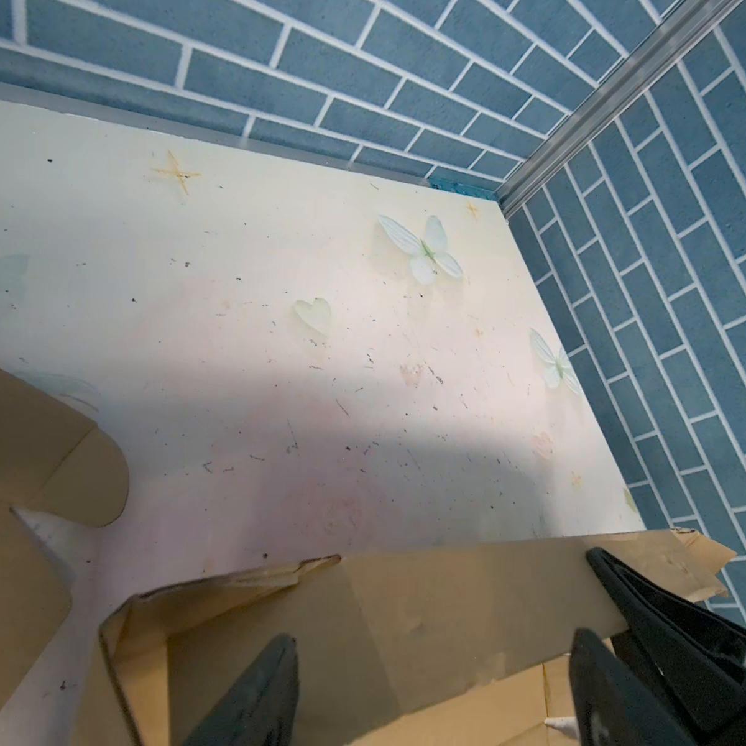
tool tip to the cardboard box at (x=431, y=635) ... 39mm
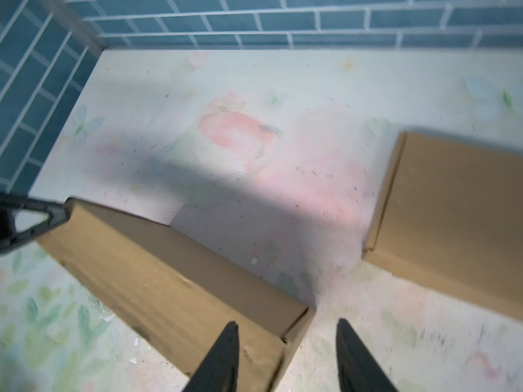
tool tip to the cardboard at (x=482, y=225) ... 278mm
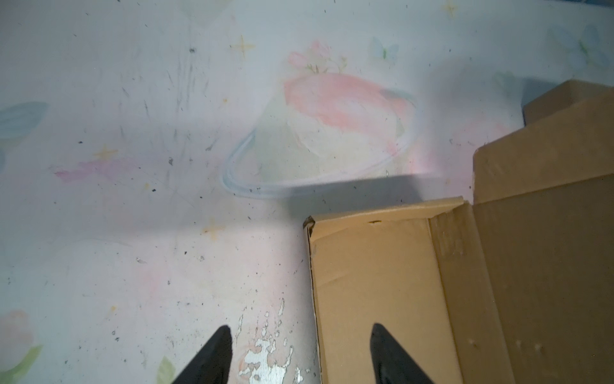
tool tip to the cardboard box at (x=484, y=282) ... 224mm
